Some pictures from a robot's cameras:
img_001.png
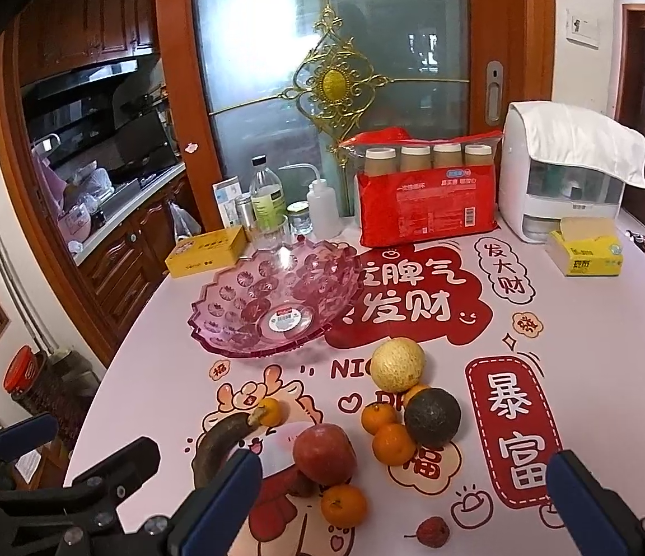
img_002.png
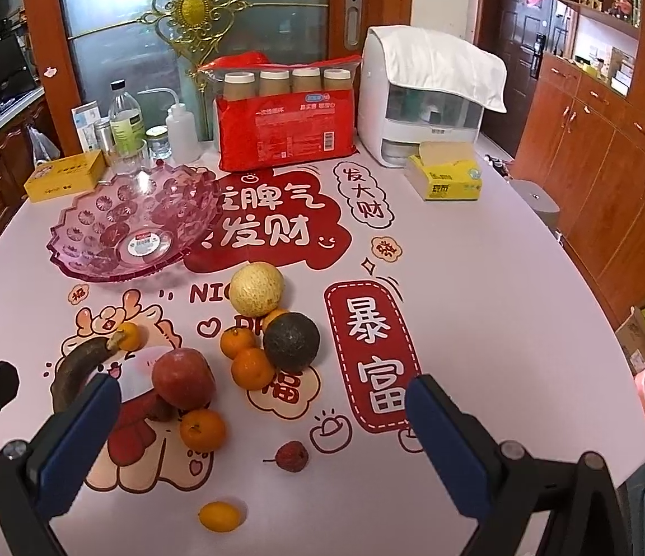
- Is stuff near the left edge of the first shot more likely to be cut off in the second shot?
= yes
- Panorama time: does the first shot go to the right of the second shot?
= no
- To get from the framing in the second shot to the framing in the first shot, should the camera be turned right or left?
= left
